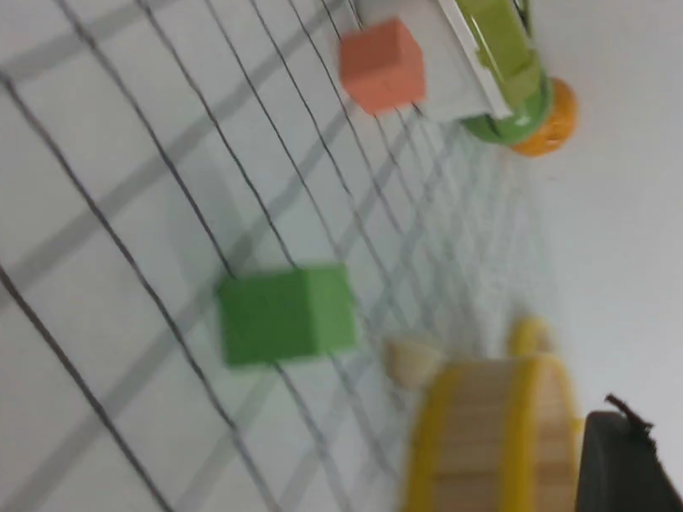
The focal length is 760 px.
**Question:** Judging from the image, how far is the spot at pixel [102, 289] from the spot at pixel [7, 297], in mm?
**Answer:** 31 millimetres

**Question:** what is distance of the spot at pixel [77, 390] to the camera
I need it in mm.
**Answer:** 200 millimetres

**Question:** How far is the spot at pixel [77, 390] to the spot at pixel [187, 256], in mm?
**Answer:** 66 millimetres

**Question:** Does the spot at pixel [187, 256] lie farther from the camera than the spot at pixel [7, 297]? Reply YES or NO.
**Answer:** YES

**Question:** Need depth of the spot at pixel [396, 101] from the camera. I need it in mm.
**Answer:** 413 millimetres

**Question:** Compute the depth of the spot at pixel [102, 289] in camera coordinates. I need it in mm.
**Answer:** 216 millimetres

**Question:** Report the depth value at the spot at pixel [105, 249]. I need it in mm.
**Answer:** 221 millimetres

